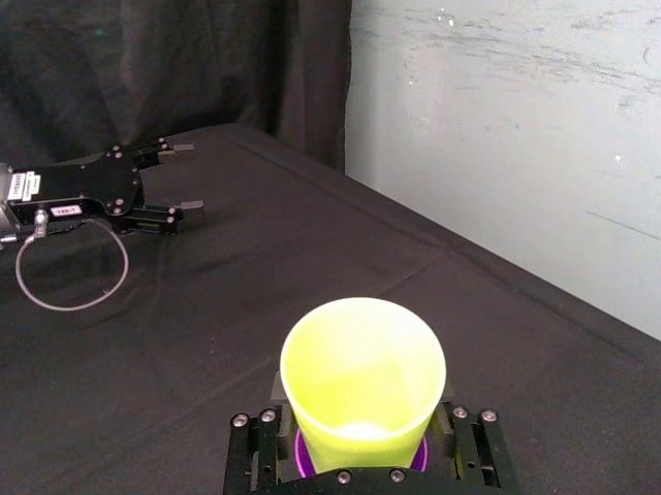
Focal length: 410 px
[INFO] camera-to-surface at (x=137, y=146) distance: 38.5 cm
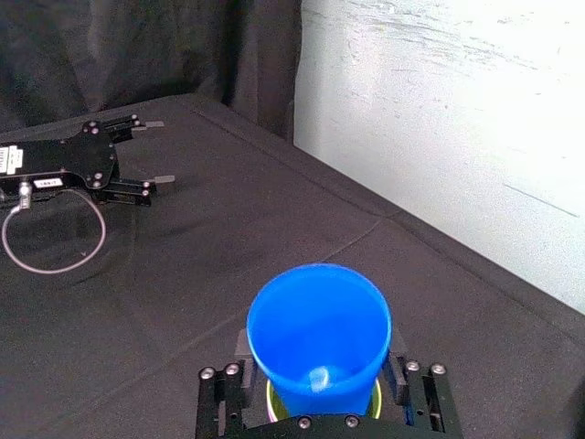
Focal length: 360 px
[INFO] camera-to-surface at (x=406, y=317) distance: 34.9 cm
